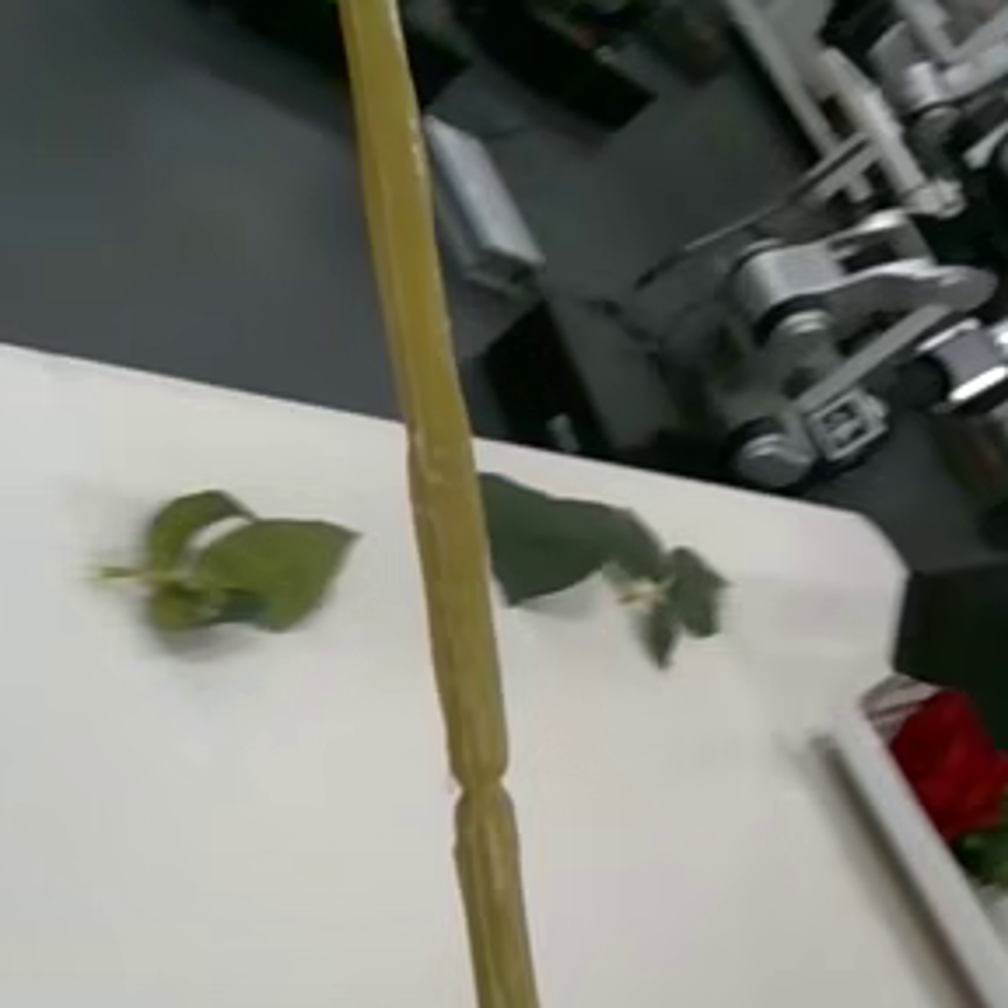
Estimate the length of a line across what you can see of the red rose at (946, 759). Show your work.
Real span ≈ 8.2 cm
Edges: (911, 719), (999, 819)
Apparent span = √((999 - 911)² + (819 - 719)²) = 133 px
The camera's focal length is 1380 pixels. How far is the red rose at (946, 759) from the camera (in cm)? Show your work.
Depth = focal length × real span / apparent span = 1380 × 8.2 / 133 = 85.1 cm
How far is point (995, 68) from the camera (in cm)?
247.0
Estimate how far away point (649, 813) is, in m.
0.678
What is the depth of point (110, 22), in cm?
238.9
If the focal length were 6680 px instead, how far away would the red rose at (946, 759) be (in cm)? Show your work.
Depth = focal length × real span / apparent span = 6680 × 8.2 / 133 = 411.8 cm
